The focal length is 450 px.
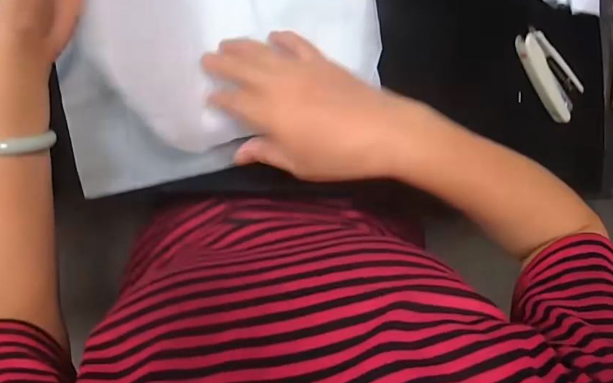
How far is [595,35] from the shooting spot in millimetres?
450

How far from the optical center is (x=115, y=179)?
0.354 m

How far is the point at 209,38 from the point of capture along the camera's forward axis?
348mm

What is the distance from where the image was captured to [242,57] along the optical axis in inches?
12.70

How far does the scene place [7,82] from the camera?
0.815ft

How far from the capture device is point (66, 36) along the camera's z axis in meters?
0.286
